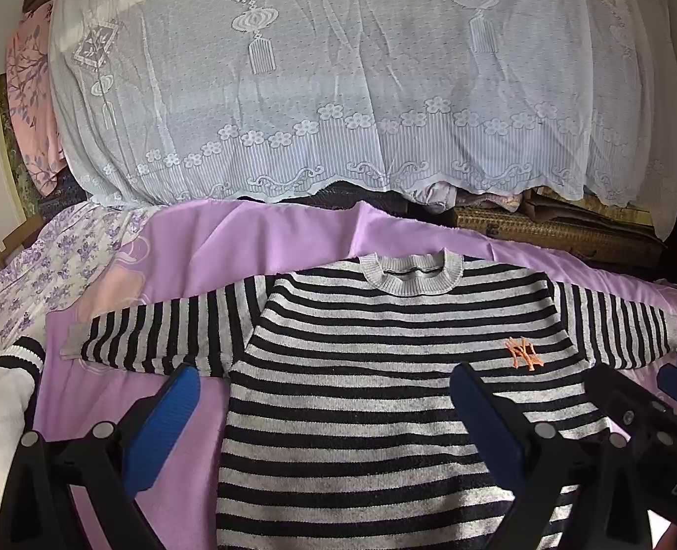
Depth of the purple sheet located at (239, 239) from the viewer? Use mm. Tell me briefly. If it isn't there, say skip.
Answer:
Depth: 497 mm.
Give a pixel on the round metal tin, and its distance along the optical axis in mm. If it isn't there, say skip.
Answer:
skip
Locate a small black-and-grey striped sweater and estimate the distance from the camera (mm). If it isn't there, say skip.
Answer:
(377, 402), 275 mm
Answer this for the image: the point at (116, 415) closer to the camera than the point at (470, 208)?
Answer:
yes
